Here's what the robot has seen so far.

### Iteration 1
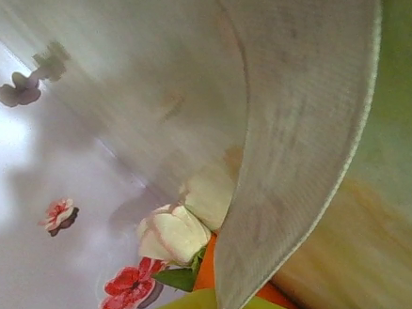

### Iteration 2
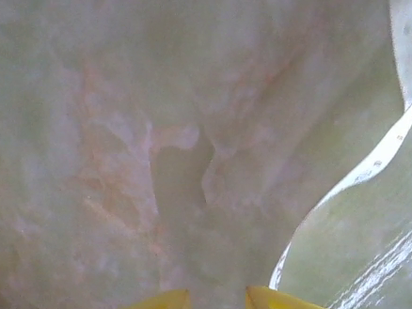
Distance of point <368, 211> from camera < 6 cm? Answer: no
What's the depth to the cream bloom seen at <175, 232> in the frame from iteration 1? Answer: 30.0 cm
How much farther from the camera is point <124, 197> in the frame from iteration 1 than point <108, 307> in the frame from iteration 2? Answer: 24.9 cm
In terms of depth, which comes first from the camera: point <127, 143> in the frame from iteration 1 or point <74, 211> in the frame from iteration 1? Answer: point <127, 143> in the frame from iteration 1
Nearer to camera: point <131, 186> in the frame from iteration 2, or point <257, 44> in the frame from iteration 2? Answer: point <257, 44> in the frame from iteration 2
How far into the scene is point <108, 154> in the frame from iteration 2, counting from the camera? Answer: 17.4 cm
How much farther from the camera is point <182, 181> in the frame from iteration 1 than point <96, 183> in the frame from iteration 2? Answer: 4.6 cm
